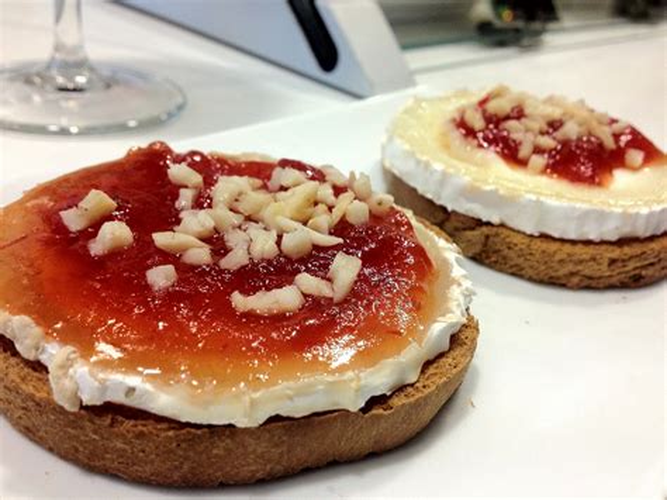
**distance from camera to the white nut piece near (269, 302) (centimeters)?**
21.3 cm

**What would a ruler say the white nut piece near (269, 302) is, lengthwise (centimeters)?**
1.1 cm

